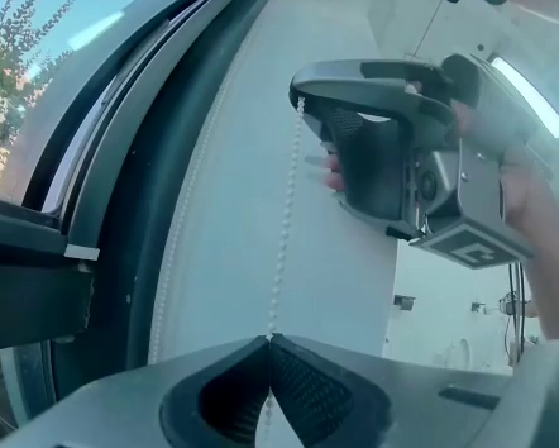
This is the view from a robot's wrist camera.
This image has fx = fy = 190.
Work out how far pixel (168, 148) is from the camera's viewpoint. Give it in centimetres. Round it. It's 16 centimetres away.
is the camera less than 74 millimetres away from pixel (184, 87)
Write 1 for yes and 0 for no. 0
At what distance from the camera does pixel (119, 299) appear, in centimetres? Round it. Around 12 centimetres.
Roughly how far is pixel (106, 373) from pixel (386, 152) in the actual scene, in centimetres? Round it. About 30 centimetres apart.
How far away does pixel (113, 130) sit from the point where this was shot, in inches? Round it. 5 inches, roughly.
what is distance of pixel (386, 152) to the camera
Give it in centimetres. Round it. I'd say 12 centimetres.
